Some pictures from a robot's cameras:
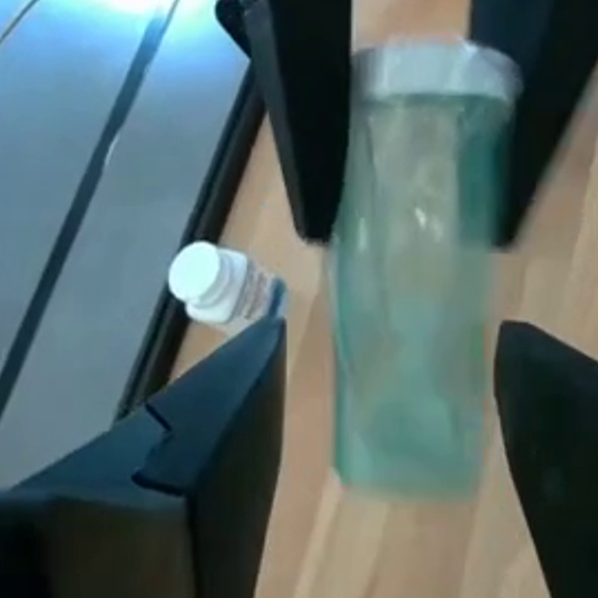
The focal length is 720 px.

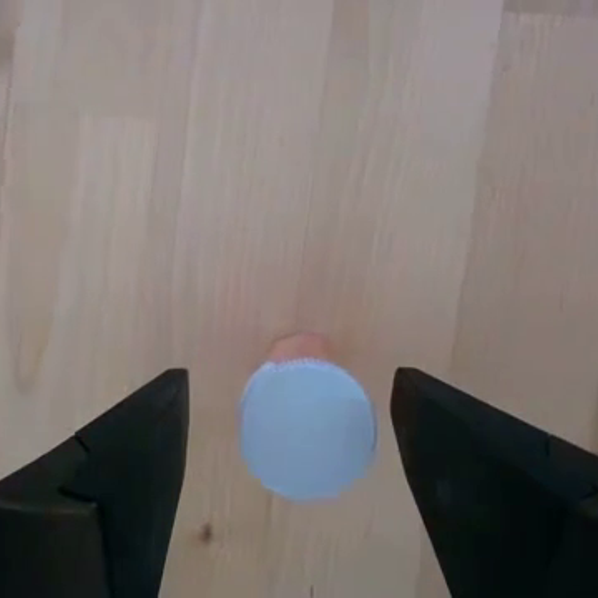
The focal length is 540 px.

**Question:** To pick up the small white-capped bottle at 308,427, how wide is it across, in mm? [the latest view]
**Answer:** 26 mm or so.

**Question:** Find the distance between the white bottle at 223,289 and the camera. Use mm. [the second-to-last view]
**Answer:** 446 mm or so.

